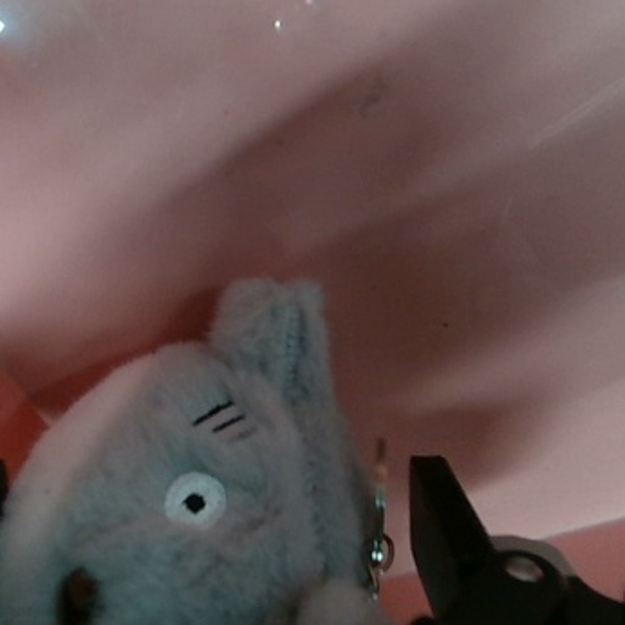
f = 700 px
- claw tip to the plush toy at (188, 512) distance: 4.2 cm
